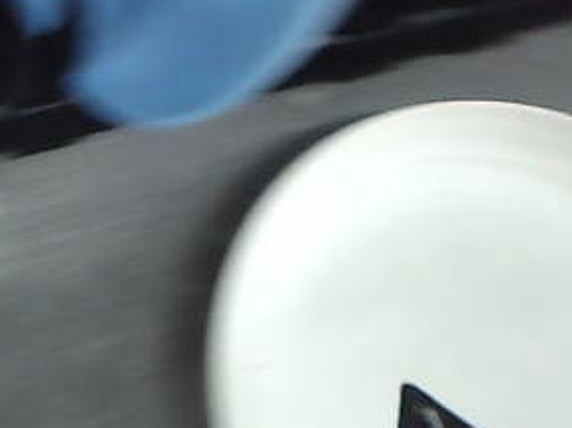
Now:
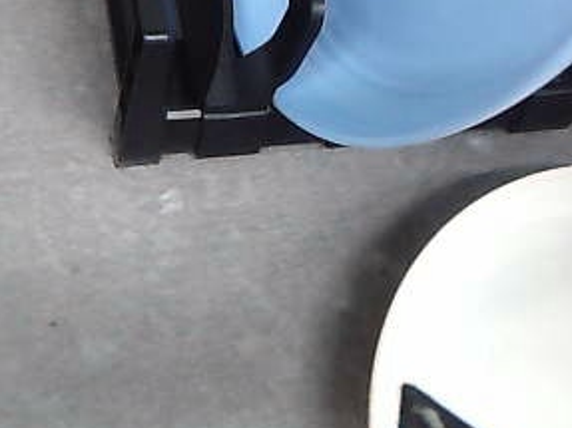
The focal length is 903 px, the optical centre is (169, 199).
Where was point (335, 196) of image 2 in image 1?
[164, 174]
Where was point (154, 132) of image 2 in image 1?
out of view
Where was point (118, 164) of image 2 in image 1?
out of view
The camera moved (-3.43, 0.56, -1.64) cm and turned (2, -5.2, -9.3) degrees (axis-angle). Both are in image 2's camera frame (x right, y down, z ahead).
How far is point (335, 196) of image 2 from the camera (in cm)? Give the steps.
Same point in image 1: (164, 174)
Lens distortion: small
With the camera's turn undone = (164, 174) rotated by (-2, 5.2, 9.3) degrees = (247, 212)
Disparity in x = 247 - 335 = -88 px
Pixels from centre = 247 - 169 = 78 px
Depth = (focal length · move right - pixels from centre · move ahead) / disparity = (903 · (-3.43) - 78 · (-1.64)) / (-88) = (-3097.29 - (-127.92)) / (-88) = -2969.37 / (-88) = 33.7 cm
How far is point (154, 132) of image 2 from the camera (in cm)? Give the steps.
Same point in image 1: out of view, so can't triangulate
Estimated depth ≈ 31.4 cm
